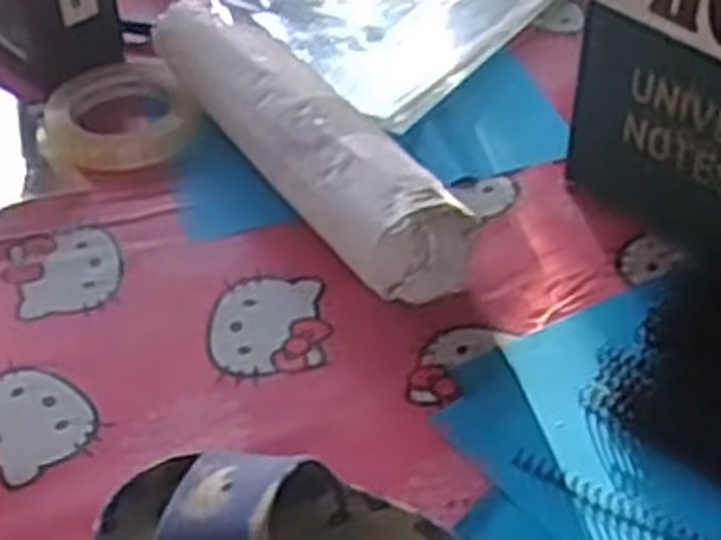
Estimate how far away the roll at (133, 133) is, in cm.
84.5
